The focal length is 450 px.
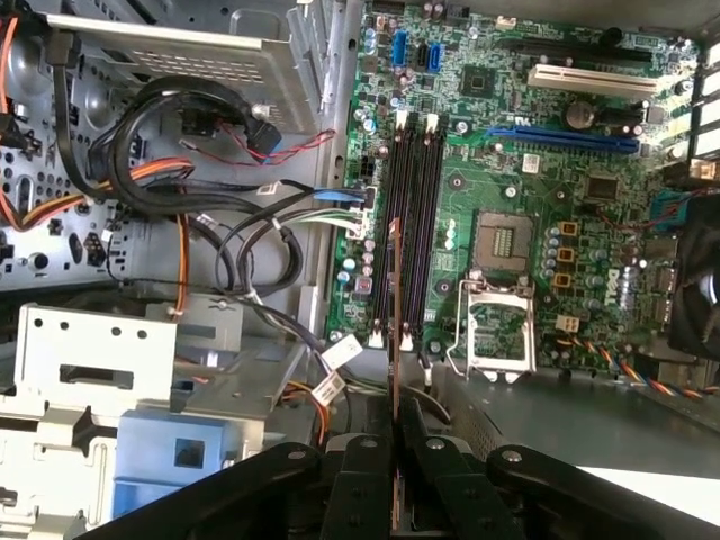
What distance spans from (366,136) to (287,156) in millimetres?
58

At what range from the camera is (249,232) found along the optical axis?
32.3cm

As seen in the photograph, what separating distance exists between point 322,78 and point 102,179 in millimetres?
147

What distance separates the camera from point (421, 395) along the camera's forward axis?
1.026 ft

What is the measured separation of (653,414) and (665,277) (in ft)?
0.350

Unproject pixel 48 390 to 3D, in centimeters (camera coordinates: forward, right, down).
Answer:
(17.0, -12.1, 4.5)

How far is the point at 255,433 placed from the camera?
17.3 cm

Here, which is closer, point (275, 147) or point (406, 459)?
point (406, 459)

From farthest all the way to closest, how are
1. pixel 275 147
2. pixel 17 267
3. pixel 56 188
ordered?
pixel 275 147
pixel 56 188
pixel 17 267

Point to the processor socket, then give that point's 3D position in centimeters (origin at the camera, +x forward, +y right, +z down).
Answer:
(500, 241), at (31.6, 9.9, -2.4)

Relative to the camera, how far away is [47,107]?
22.3 cm

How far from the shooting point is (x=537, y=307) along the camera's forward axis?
0.319 m

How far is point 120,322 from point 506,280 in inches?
9.70

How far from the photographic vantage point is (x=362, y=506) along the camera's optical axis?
3.28 inches

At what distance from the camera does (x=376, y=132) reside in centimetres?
31.0

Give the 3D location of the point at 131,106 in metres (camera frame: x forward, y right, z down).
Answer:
(0.224, -0.117, -0.086)

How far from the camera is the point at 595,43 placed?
308mm

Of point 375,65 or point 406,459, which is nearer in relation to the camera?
point 406,459
